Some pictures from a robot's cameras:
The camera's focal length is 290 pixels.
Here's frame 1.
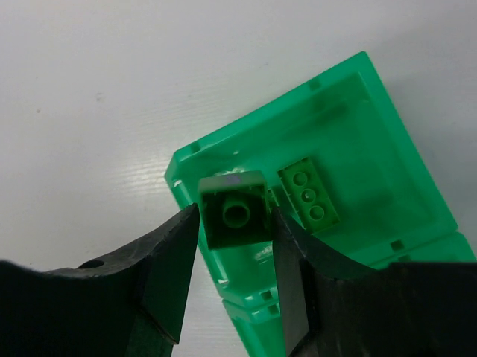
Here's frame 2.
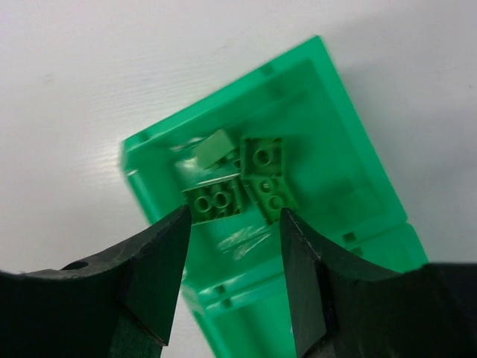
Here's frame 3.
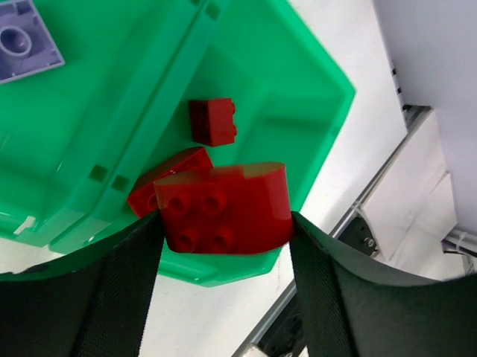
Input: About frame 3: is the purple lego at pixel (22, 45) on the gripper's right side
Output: no
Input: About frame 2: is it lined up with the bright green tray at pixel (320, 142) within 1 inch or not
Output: no
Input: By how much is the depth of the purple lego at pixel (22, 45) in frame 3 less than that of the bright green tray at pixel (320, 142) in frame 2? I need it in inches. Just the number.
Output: 3.7
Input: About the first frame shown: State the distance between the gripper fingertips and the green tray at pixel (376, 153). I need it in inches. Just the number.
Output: 5.8
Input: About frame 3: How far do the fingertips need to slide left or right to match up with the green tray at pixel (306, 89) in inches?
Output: right by 2.1
